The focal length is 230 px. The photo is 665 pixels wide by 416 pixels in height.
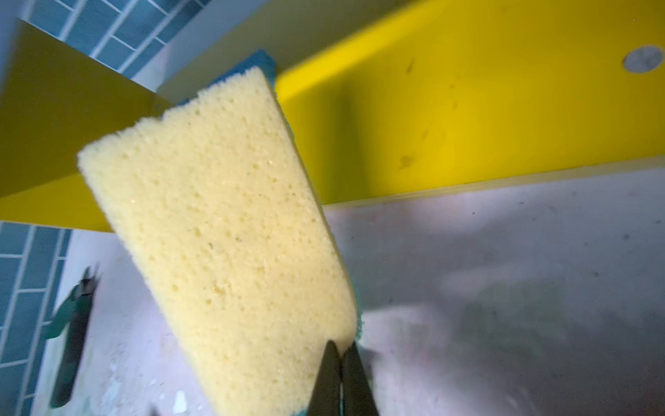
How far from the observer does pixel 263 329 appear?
0.079 m

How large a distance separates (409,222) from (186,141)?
0.356ft

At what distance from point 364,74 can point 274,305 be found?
0.140 meters

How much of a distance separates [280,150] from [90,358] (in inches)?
18.18

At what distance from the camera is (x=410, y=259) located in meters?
0.128

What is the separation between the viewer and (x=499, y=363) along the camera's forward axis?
0.101 m

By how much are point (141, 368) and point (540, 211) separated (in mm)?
372

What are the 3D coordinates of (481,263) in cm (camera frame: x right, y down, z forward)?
(6.8, 2.1, 11.1)

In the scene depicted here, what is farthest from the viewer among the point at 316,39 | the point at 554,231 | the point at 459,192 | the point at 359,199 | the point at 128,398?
the point at 128,398

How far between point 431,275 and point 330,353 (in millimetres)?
66

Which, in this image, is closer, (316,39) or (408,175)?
(408,175)

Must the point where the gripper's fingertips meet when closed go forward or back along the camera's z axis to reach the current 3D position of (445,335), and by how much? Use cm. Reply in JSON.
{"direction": "forward", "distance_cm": 1.9}

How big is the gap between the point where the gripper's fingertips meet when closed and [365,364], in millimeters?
47

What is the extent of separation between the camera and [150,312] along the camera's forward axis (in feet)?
0.862

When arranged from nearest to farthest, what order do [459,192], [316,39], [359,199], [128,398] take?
[459,192] → [359,199] → [316,39] → [128,398]

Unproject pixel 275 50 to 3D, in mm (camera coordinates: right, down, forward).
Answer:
(-55, -137, 205)

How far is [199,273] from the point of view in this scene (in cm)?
7.8

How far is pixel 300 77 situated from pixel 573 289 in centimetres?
19.8

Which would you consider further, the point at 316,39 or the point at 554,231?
the point at 316,39

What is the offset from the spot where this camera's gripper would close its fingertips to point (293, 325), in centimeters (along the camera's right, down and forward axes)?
(-1.4, -1.6, -1.5)

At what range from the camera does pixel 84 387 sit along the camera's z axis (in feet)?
1.049

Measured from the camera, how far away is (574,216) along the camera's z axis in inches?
3.82

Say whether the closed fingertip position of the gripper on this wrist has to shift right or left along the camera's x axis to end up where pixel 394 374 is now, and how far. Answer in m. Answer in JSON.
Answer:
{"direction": "right", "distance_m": 0.030}

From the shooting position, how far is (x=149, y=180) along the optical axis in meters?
0.075

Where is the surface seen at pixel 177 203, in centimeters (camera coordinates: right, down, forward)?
(-5.3, -0.4, 7.7)

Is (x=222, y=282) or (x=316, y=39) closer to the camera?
(x=222, y=282)

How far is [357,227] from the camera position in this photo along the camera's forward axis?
0.147 m
